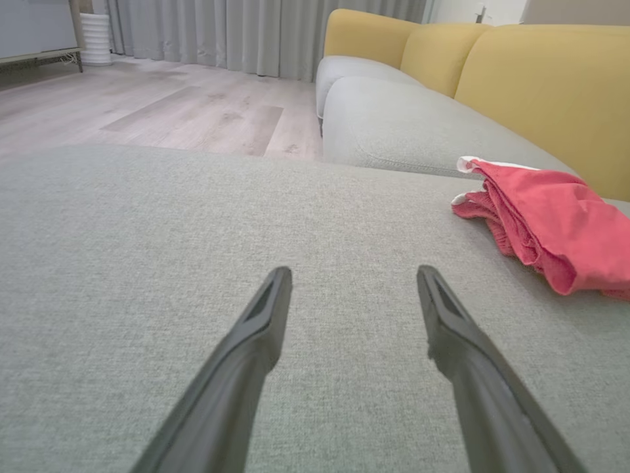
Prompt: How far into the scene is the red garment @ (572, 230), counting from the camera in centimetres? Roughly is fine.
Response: Approximately 23 cm.

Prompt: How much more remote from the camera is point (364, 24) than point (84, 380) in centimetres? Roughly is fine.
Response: Approximately 231 cm.

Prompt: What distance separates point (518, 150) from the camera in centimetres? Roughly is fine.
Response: Approximately 70 cm.

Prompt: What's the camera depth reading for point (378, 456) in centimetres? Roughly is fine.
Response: Approximately 13 cm.

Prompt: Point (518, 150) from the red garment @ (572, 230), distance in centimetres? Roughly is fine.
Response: Approximately 57 cm.

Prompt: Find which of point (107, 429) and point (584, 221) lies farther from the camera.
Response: Point (584, 221).

